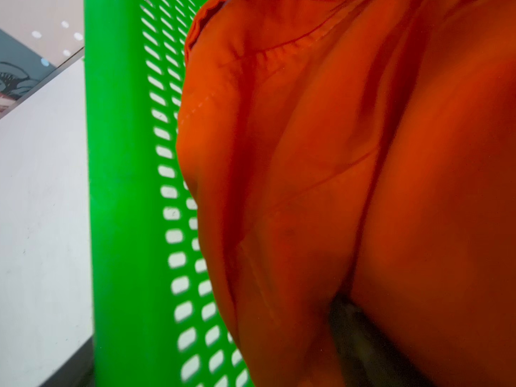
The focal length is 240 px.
Facing the same way as the lens, would the green basket at pixel column 162, row 337 be off to your left or right?
left
Does dragging the cloth at pixel column 379, row 117 leftward take it away from the middle of the image?
no
